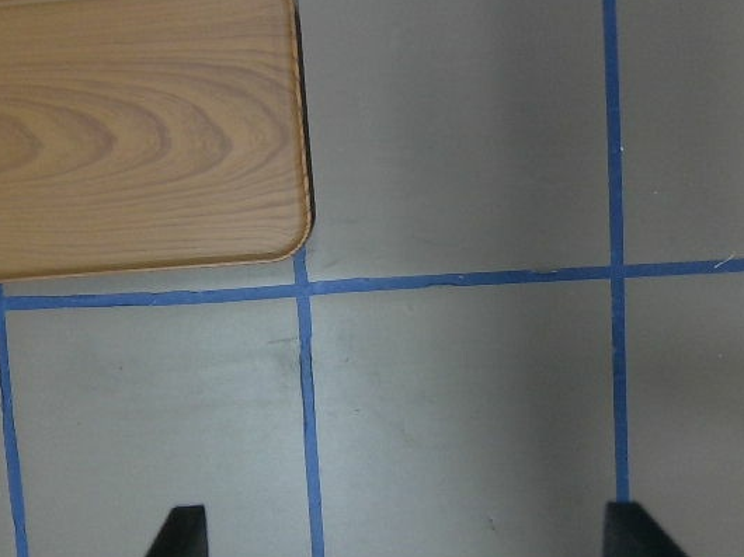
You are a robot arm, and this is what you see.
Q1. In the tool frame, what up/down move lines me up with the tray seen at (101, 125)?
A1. 0.144 metres up

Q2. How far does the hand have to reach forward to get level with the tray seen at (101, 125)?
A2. around 0.357 metres

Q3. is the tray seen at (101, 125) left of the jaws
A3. yes

